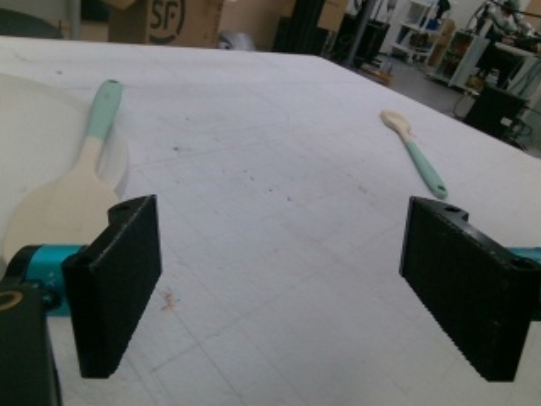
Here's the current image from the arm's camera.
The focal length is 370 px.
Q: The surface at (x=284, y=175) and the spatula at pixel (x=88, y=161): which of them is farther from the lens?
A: The surface at (x=284, y=175)
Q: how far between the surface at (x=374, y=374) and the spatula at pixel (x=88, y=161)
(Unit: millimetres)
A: About 171 mm
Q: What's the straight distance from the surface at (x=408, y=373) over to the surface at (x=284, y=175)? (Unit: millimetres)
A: About 157 mm
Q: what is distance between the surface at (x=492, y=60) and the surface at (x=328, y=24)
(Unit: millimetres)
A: About 2014 mm
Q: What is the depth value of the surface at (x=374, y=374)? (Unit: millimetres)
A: About 156 mm
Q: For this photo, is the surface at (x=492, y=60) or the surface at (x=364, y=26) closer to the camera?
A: The surface at (x=364, y=26)
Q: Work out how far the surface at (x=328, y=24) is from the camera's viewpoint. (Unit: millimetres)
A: About 2921 mm
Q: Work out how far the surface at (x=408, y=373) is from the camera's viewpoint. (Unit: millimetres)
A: About 162 mm
